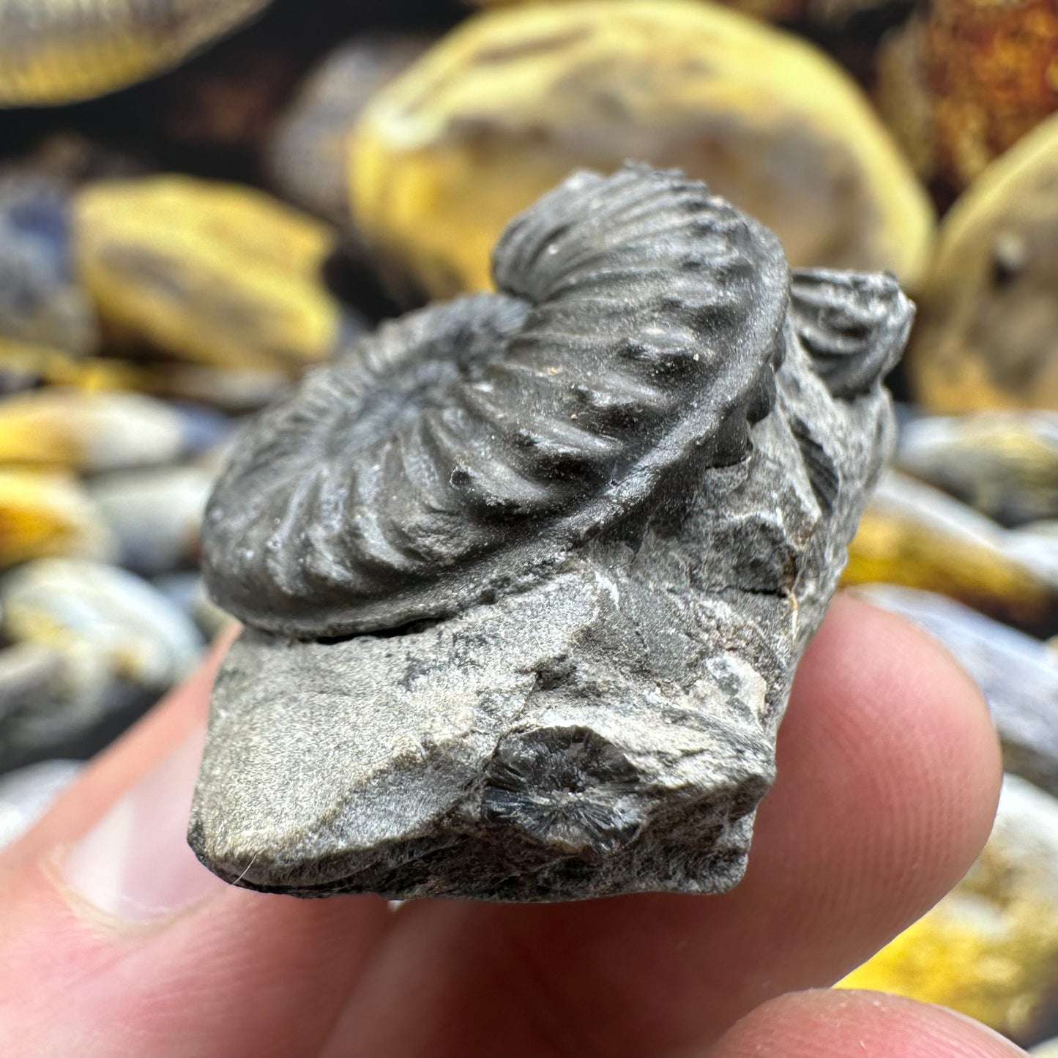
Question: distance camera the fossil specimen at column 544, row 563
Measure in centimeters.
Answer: ~7.7 centimeters.

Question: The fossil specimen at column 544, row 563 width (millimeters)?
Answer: ~39 millimeters.

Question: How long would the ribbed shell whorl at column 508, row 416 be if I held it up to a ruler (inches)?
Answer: ~1.3 inches.

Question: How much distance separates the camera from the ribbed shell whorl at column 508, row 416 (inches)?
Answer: ~3.1 inches.

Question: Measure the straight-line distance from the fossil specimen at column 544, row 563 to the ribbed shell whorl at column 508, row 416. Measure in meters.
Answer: ~0.008 meters.

